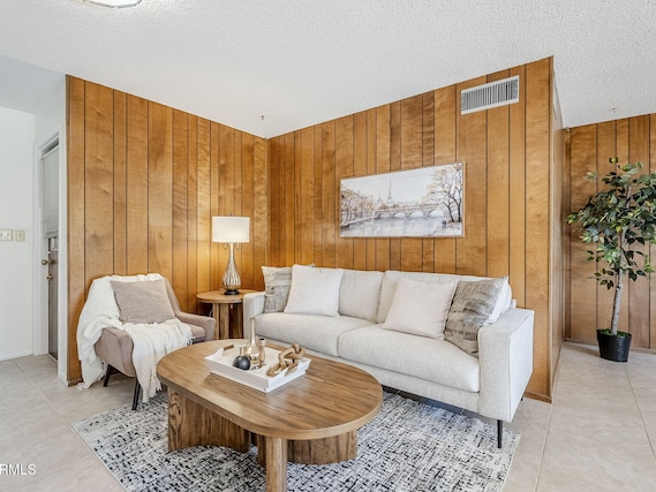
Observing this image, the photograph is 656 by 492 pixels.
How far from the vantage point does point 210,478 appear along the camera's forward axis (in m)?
1.62

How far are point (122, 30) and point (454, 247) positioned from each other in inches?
111

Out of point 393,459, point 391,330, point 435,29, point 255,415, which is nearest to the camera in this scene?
point 255,415

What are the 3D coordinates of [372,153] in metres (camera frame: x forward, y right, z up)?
(3.41, 0.44, 0.90)

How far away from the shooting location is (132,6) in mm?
1935

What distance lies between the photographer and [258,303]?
3242 millimetres

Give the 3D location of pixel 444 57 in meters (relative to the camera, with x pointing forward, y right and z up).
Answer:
(2.49, 0.82, 1.34)

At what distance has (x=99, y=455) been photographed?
5.86 ft

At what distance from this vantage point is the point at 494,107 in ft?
8.94

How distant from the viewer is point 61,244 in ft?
9.18

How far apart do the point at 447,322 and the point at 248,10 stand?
2.26 m

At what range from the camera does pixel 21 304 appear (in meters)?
3.38

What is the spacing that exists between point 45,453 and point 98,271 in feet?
4.71

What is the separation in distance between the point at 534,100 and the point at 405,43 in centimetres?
104

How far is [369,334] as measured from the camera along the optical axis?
247cm

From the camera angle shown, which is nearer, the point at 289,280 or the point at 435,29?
the point at 435,29

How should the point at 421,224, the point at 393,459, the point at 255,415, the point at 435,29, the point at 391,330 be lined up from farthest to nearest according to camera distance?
the point at 421,224 > the point at 391,330 > the point at 435,29 > the point at 393,459 > the point at 255,415

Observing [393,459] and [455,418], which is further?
[455,418]

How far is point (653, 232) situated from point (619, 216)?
273 mm

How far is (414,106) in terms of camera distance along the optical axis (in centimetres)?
313

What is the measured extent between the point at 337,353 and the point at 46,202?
10.3 ft

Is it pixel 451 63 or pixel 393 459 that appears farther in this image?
pixel 451 63

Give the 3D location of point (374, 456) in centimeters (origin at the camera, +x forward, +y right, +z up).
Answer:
(181, 24, -109)
